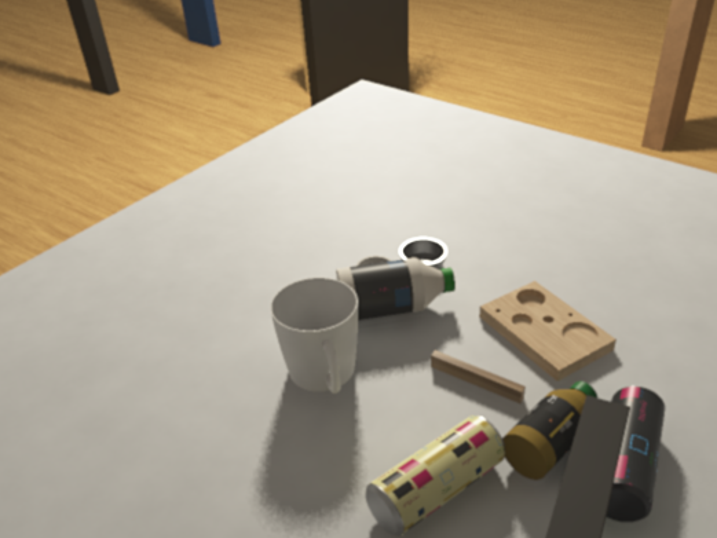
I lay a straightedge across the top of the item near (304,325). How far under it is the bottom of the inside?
Approximately 9 centimetres
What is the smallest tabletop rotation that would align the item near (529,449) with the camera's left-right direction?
Approximately 45 degrees
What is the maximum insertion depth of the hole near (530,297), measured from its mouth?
Approximately 1 centimetre
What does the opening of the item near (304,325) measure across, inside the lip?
Approximately 9 centimetres
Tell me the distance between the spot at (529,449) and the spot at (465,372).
Approximately 14 centimetres
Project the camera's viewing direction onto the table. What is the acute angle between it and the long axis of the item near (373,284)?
Approximately 83 degrees
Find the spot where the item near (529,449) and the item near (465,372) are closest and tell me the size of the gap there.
Approximately 3 centimetres
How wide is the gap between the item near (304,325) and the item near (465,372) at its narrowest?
Approximately 8 centimetres
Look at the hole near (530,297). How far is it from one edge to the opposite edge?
Approximately 4 centimetres
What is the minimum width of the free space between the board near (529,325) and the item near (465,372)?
Approximately 5 centimetres
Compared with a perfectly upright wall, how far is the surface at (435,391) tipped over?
Approximately 90 degrees
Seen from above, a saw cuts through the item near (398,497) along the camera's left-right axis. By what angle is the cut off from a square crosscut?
Approximately 55 degrees
